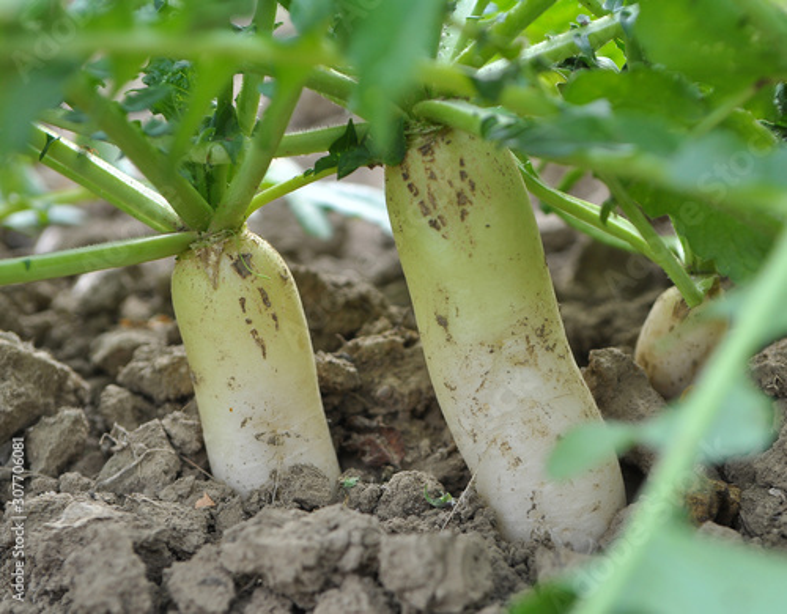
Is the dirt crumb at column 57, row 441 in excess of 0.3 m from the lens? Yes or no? yes
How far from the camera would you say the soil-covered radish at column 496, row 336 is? approx. 0.538 m
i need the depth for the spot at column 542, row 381 approx. 0.541 m
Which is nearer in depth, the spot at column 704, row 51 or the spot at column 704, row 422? the spot at column 704, row 422
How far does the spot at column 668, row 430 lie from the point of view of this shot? approx. 0.370 m
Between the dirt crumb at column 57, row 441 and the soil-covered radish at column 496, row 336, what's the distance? approx. 0.224 m
